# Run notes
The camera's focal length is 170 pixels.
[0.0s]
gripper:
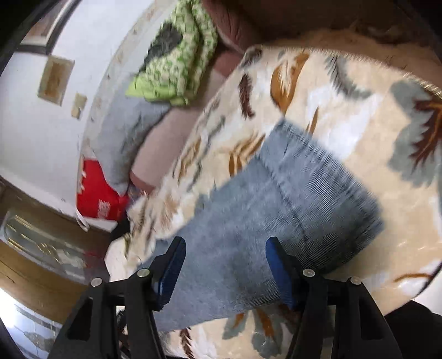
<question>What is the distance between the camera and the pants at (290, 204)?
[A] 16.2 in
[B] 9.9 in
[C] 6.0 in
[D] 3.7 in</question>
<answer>[C]</answer>
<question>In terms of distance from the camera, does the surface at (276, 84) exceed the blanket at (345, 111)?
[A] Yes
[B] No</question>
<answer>[A]</answer>
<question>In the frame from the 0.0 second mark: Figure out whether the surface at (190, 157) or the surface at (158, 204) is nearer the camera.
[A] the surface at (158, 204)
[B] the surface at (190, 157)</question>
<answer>[B]</answer>
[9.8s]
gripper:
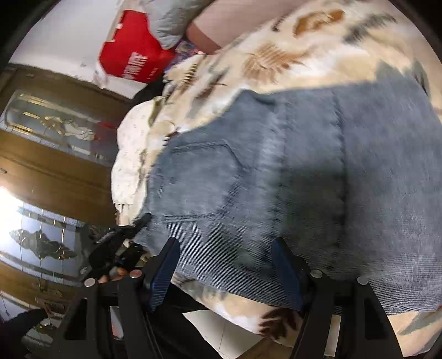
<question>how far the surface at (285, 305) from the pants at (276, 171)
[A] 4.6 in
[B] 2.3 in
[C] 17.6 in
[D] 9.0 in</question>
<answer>[A]</answer>
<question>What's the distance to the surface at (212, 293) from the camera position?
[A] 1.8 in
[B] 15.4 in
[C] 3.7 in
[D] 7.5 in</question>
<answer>[D]</answer>
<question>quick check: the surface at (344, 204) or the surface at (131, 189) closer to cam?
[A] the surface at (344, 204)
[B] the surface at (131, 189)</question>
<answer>[A]</answer>
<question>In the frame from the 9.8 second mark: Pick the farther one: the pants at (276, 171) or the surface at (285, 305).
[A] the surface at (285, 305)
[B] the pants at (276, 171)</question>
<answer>[B]</answer>
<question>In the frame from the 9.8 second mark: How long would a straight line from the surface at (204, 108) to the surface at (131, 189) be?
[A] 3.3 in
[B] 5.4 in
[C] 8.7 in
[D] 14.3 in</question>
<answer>[D]</answer>
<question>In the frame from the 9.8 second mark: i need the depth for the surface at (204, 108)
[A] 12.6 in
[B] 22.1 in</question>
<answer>[A]</answer>
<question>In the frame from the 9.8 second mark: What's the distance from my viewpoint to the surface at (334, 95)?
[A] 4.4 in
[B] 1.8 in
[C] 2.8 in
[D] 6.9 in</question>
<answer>[A]</answer>
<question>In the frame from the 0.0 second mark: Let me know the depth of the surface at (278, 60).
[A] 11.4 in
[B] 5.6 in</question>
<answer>[A]</answer>
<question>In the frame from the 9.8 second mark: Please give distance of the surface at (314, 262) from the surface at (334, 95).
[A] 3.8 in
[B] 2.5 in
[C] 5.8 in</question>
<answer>[C]</answer>
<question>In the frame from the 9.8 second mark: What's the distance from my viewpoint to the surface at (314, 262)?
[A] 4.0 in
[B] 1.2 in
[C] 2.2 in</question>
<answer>[A]</answer>
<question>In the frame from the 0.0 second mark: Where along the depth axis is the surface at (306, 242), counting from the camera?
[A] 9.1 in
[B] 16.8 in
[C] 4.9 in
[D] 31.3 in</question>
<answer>[C]</answer>
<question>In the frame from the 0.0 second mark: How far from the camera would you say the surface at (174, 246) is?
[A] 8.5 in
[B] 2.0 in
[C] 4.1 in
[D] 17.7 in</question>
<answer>[C]</answer>
